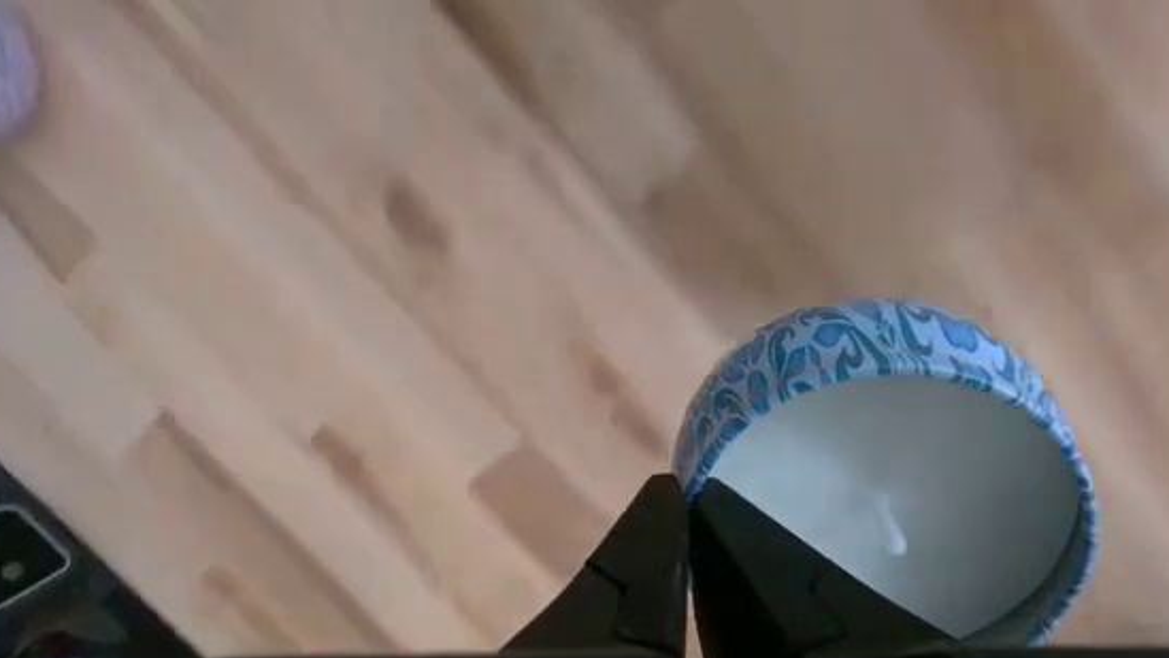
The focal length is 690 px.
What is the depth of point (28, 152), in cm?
30.2
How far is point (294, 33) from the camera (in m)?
0.28
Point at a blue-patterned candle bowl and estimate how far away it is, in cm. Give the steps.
Location: (876, 422)
Edge pixels: (728, 355), (1093, 549)
Span in the image = √((1093 − 728)² + (549 − 355)²) = 413 px
Actual span ≈ 6.4 cm
Distance from the camera = focal length × actual span ÷ span in the image = 690 × 6.4 ÷ 413 = 10.7 cm
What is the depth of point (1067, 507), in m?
0.10
